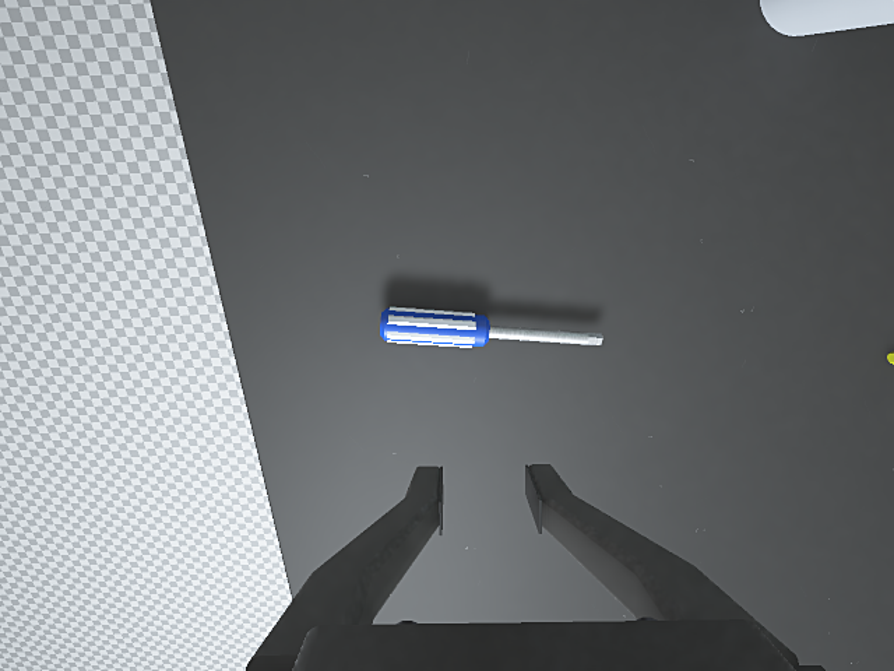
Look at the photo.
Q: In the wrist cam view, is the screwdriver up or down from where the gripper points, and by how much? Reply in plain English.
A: Aligning the fingers with the screwdriver, as seen in the wrist camera, takes a vertical move of 3.1 centimetres up.
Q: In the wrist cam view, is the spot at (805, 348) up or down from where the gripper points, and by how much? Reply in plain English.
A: Aligning the fingers with the spot at (805, 348), as seen in the wrist camera, takes a vertical move of 1.1 centimetres up.
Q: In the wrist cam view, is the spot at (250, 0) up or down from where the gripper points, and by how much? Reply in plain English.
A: Aligning the fingers with the spot at (250, 0), as seen in the wrist camera, takes a vertical move of 20.9 centimetres up.
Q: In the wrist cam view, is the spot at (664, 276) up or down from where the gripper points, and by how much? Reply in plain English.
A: Aligning the fingers with the spot at (664, 276), as seen in the wrist camera, takes a vertical move of 6.5 centimetres up.
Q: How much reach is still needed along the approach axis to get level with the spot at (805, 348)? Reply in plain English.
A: The approach-axis offset between the TCP and the spot at (805, 348) is 18.5 centimetres.
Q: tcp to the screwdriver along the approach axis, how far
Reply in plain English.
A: The remaining forward travel before the fingers are even with the screwdriver is 14.3 centimetres.
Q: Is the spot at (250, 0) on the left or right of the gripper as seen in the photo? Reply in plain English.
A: To grasp the spot at (250, 0), the jaws have to slide left.
